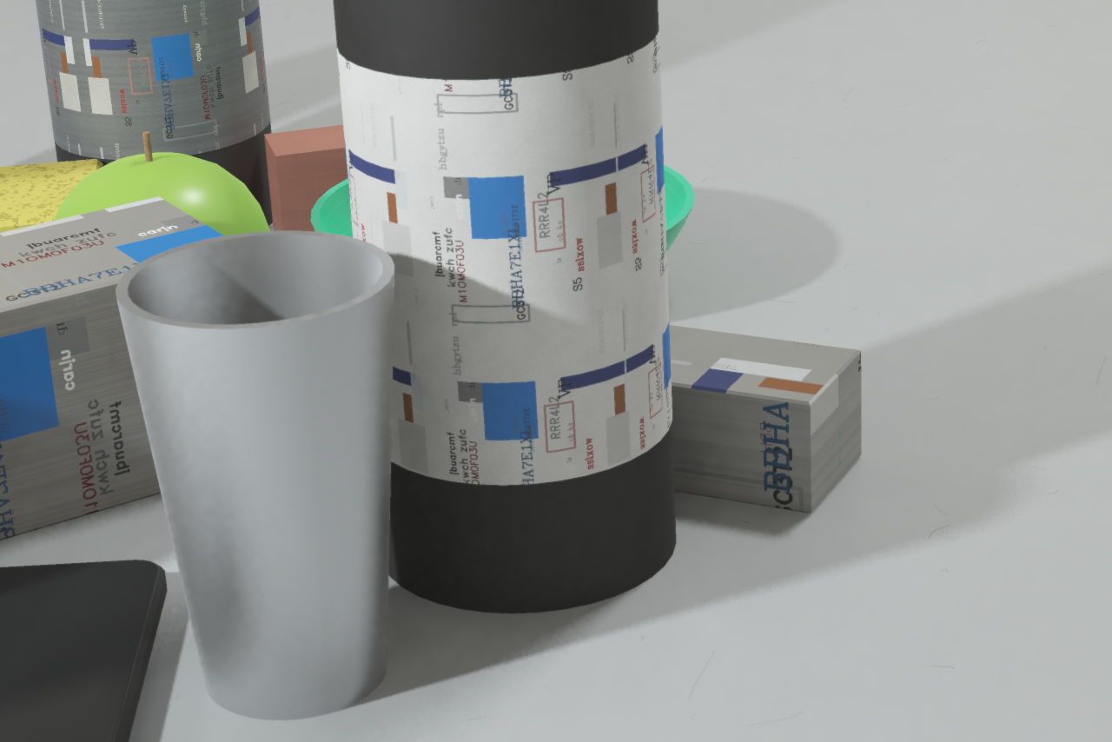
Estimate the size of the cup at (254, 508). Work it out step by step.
Actual size ≈ 12.8 cm
Edges: (254, 232), (254, 718)
Size in the image = 718 − 232 = 486 px
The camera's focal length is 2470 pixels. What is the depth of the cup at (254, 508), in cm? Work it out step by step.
Depth = focal length × actual size / size in the image = 2470 × 12.8 / 486 = 65.1 cm
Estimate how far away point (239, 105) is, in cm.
98.1
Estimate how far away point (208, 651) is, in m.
0.646
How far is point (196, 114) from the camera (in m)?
0.969
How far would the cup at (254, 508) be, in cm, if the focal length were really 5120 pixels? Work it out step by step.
Depth = focal length × actual size / size in the image = 5120 × 12.8 / 486 = 134.8 cm
